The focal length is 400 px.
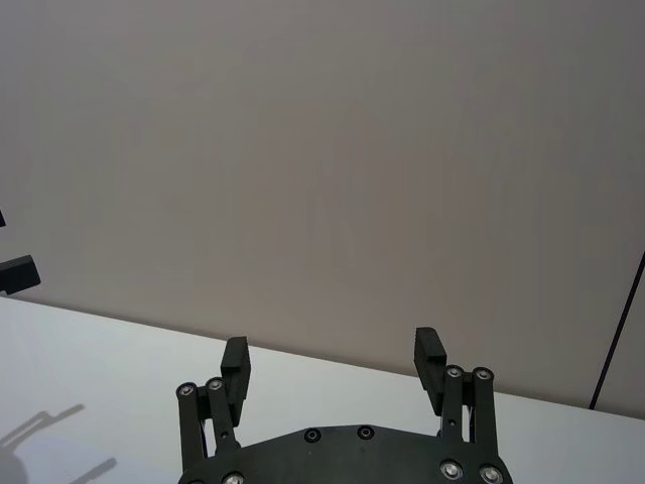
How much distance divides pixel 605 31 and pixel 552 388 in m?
0.340

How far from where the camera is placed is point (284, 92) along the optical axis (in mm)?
368

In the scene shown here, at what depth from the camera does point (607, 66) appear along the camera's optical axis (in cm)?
29.2

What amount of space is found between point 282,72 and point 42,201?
371 millimetres

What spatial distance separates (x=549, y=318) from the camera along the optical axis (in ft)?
1.271

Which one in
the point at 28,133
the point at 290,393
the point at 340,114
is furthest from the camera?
the point at 28,133

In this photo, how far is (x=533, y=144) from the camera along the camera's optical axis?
1.074 ft

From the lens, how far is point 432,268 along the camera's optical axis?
401 millimetres

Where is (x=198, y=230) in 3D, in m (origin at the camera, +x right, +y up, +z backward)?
(-0.142, 0.014, -0.462)

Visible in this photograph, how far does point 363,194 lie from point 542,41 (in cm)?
18.7

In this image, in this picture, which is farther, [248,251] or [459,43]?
[248,251]

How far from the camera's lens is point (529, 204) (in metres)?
0.348

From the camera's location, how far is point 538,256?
0.365 metres

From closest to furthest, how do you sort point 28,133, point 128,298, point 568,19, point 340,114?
1. point 568,19
2. point 340,114
3. point 28,133
4. point 128,298

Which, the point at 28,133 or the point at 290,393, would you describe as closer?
the point at 290,393

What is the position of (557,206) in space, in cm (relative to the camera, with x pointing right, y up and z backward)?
(20.6, 3.2, -34.2)

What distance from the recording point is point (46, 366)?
0.455m

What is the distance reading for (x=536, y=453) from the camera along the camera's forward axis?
1.188ft

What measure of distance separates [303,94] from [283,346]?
0.301 meters

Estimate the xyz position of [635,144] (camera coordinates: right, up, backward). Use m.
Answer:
(0.246, 0.076, -0.307)

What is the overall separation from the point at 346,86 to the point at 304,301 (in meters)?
0.239

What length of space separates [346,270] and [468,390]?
29.2 cm

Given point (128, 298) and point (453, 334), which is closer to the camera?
point (453, 334)
